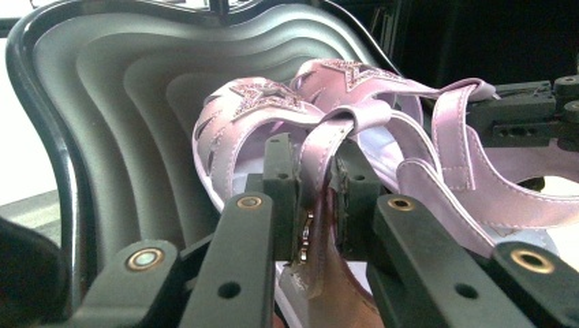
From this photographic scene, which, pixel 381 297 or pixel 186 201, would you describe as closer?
pixel 381 297

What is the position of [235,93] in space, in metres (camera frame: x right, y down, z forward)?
(-0.027, -0.036, 0.151)

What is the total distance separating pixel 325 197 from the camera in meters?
0.09

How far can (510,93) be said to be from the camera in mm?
145

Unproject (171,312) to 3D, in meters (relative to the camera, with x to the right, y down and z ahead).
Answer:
(-0.022, 0.028, 0.055)

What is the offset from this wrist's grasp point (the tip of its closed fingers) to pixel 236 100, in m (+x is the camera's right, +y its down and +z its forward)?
(-0.036, -0.033, 0.035)

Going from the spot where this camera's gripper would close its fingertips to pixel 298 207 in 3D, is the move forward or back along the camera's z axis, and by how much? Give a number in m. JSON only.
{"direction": "back", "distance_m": 0.027}

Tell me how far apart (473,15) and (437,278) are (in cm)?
143.1

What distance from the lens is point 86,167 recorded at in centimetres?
15.0

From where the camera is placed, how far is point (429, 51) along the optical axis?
1.29 metres

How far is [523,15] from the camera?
41.46 inches

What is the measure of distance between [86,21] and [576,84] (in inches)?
11.22

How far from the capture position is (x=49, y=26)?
0.631 feet

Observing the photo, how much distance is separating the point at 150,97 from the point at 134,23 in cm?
7.2

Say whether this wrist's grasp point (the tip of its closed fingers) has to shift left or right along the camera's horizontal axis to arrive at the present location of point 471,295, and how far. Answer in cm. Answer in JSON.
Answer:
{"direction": "right", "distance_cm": 2.1}

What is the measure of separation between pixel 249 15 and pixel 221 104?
0.15 metres

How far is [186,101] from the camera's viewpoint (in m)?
0.19

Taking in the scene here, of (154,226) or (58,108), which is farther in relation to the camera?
(58,108)

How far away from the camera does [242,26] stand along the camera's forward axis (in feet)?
0.82

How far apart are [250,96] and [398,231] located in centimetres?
10.4

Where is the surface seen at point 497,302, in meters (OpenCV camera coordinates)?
(0.034, 0.022, 0.047)

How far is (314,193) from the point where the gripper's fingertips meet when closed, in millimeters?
24

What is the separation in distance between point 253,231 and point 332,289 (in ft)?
0.12

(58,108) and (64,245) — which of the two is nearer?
(64,245)

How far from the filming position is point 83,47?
0.636 ft

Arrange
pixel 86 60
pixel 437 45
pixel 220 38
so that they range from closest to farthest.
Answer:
pixel 86 60 < pixel 220 38 < pixel 437 45

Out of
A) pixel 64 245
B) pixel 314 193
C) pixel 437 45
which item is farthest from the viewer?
pixel 437 45
